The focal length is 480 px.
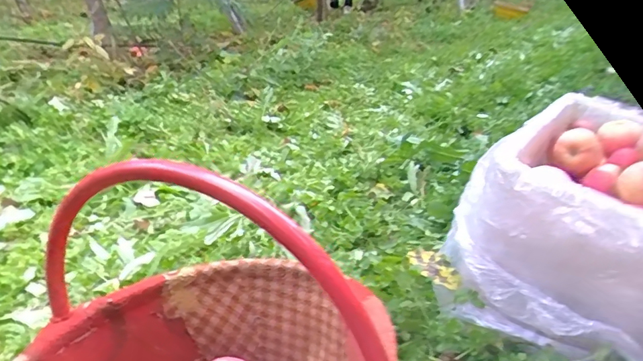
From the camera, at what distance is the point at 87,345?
20.97 inches

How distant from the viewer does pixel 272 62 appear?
2623 millimetres

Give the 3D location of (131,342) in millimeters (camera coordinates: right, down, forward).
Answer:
(-227, 193, 573)

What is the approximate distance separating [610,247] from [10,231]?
43.10 inches

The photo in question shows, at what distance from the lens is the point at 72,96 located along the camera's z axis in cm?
202.1

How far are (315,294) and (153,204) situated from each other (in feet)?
2.22

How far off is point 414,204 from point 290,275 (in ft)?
2.14

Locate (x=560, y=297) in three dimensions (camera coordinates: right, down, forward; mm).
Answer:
(297, 145, 596)

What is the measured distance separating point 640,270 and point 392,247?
0.52m

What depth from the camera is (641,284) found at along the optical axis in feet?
1.72

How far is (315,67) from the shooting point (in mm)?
2731

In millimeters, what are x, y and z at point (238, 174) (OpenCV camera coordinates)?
(-240, -17, 1393)

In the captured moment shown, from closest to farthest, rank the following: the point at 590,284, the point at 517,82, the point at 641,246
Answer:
the point at 641,246 < the point at 590,284 < the point at 517,82

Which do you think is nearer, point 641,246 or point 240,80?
point 641,246

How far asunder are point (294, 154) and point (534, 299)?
3.332 feet

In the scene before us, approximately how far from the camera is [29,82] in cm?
204.0

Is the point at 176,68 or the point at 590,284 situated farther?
the point at 176,68

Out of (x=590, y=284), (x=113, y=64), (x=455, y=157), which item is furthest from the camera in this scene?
(x=113, y=64)

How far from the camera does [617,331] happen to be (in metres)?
0.55

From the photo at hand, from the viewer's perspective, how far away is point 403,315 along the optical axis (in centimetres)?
69.9

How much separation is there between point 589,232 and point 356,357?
0.29m

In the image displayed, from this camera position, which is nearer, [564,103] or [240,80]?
[564,103]

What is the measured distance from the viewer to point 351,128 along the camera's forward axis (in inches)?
69.36
